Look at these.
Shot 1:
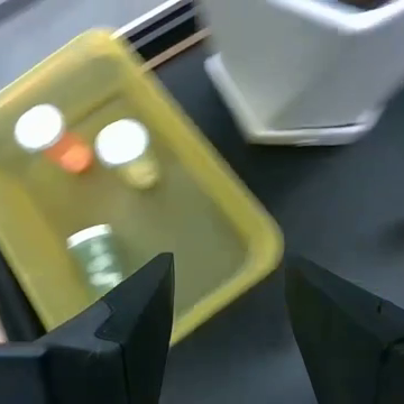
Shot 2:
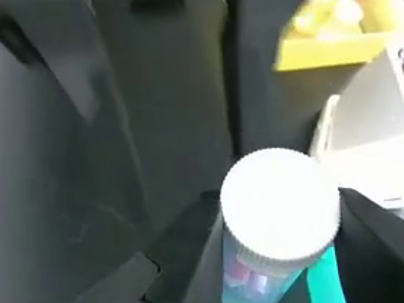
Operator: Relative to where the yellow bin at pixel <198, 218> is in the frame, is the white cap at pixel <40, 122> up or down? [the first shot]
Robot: Up
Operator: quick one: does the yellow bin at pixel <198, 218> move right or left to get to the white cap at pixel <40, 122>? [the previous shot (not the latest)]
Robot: Left
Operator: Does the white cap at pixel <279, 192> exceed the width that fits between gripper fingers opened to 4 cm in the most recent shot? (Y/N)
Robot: N
